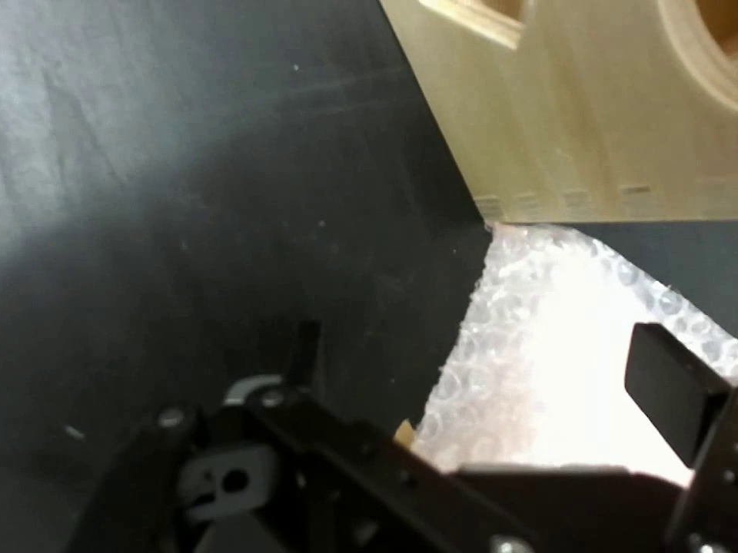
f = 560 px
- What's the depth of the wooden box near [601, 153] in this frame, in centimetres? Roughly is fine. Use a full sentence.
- From where the picture was taken, the wooden box near [601, 153] is about 14 cm away.
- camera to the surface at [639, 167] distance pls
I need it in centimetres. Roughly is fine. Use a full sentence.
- The surface at [639, 167] appears at a camera distance of 13 cm.
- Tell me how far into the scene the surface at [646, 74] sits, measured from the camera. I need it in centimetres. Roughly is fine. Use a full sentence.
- From the lens, the surface at [646, 74] is about 12 cm away.
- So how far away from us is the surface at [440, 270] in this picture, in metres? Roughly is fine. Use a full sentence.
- The distance from the camera to the surface at [440, 270] is 0.19 m.
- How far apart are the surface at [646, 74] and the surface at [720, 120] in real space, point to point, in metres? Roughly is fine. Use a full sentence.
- The surface at [720, 120] lies at a distance from the surface at [646, 74] of about 0.02 m.
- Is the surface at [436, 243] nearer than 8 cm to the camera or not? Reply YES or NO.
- NO.
